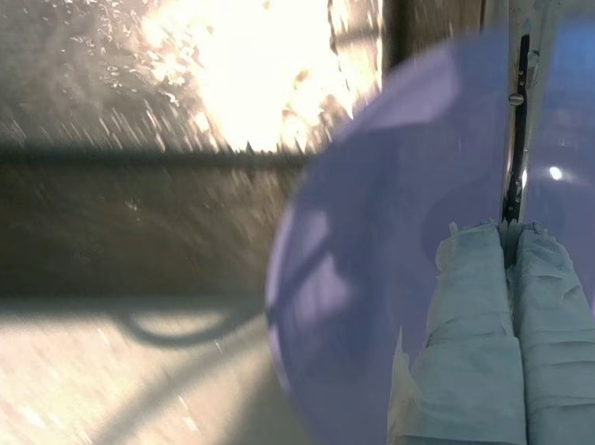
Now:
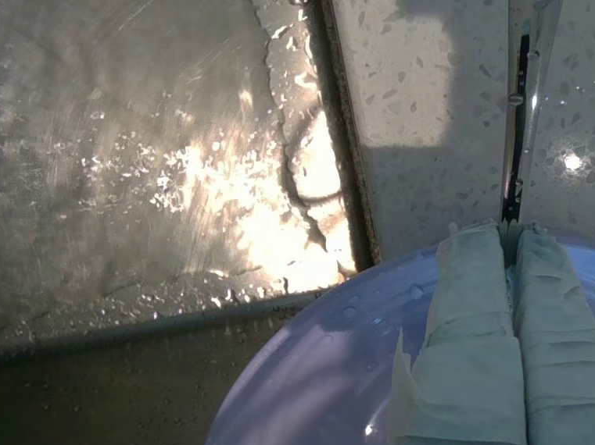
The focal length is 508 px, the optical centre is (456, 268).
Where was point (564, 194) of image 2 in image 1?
out of view
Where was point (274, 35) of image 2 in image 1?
out of view
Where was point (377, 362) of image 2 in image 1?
[449, 156]
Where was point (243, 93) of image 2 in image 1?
out of view
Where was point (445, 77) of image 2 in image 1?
out of view
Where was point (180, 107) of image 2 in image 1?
out of view
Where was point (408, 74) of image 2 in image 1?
out of view
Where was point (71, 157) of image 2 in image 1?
out of view
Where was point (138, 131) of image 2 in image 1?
out of view
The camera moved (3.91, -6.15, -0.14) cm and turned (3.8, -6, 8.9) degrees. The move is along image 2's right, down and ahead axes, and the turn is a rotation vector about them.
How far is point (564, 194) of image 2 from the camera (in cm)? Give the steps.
Same point in image 1: out of view, so can't triangulate
Depth ≈ 17.6 cm
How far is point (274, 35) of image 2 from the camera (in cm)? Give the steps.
Same point in image 1: out of view, so can't triangulate
Depth ≈ 30.2 cm
